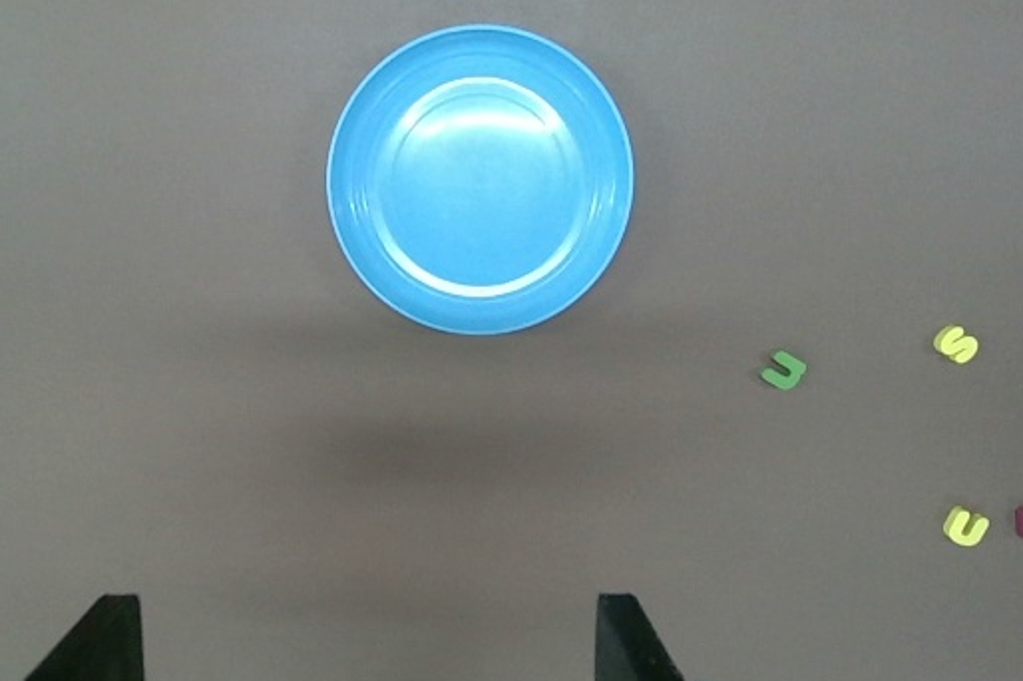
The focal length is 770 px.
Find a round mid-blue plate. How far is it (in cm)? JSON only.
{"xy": [482, 172], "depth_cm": 51.3}
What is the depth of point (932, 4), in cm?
48.1
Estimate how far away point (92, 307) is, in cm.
55.4
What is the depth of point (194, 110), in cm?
52.2
